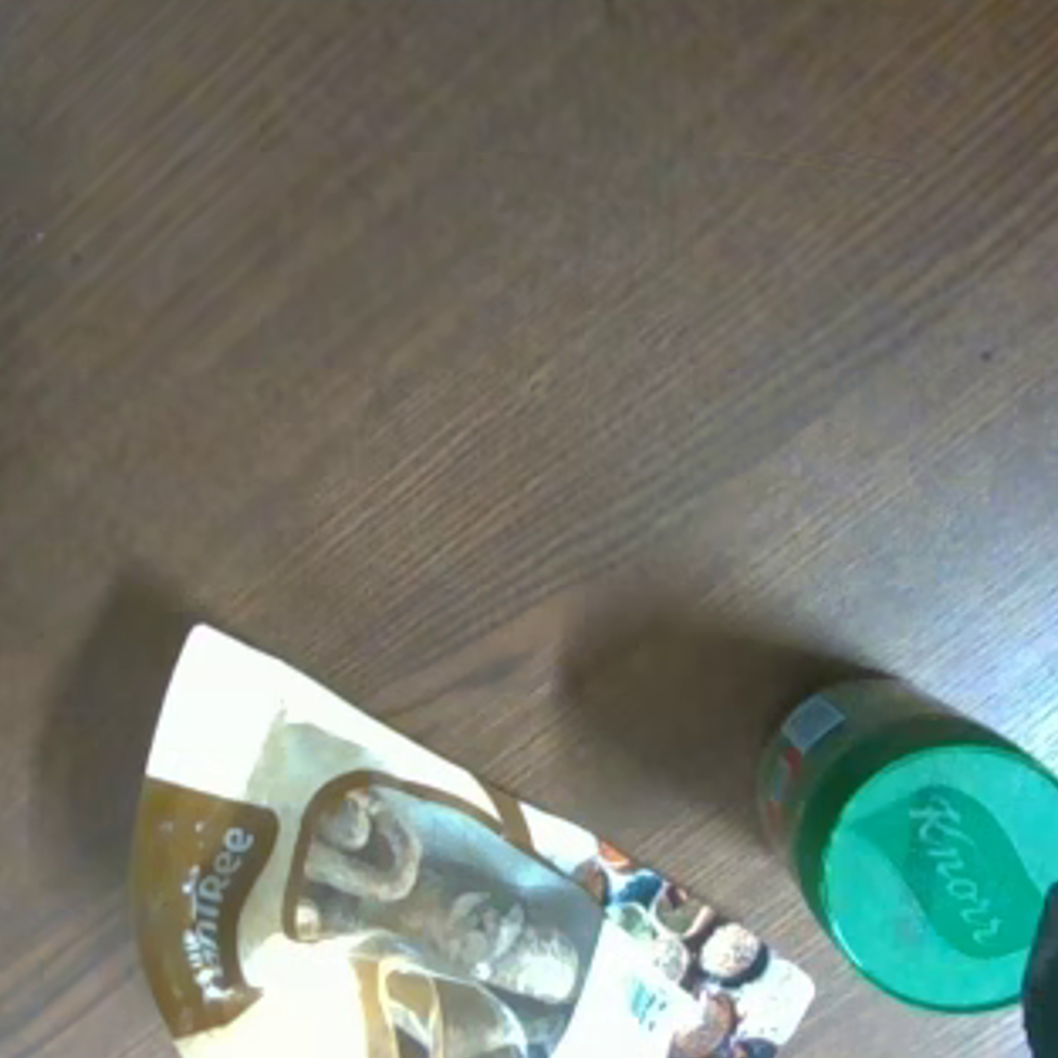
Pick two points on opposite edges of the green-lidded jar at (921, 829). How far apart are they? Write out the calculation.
Physical size ≈ 6.2 cm
Opposite edges: (839, 945), (993, 730)
Size in the image = √((993 − 839)² + (945 − 730)²) = 264 px
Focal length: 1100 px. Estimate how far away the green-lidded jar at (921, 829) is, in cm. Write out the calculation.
Distance from the camera = focal length × physical size ÷ size in the image = 1100 × 6.2 ÷ 264 = 25.8 cm
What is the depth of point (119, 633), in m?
0.35
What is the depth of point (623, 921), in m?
0.33
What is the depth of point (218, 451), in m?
0.35
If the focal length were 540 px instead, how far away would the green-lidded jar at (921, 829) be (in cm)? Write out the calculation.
Distance from the camera = focal length × physical size ÷ size in the image = 540 × 6.2 ÷ 264 = 12.7 cm
